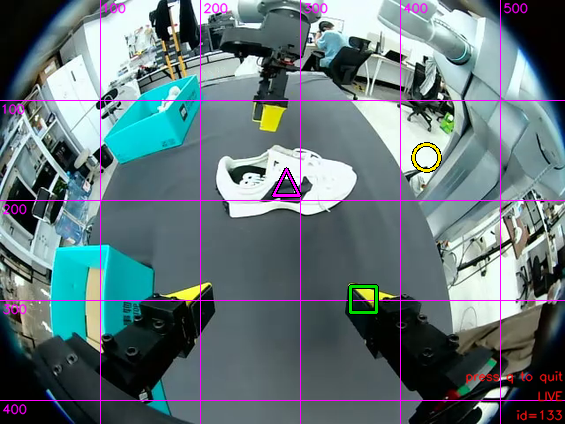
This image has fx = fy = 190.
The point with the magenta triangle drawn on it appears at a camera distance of three hundred twenty-seven millimetres.
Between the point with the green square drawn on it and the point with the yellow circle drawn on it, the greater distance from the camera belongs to the point with the yellow circle drawn on it.
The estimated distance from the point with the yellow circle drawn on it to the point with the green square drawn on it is two thousand three hundred seventy-six millimetres.
